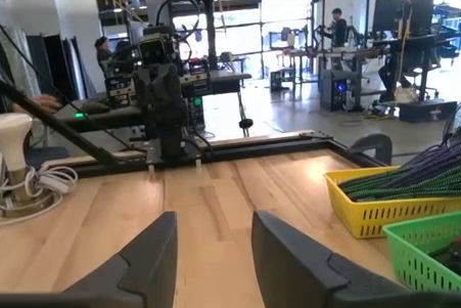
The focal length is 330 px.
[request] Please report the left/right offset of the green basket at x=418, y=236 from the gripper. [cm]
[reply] Right by 23.4cm.
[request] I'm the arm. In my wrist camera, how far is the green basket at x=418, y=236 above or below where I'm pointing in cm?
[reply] Down by 13.4cm.
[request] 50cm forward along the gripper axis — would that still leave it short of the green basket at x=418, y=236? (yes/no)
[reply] No.
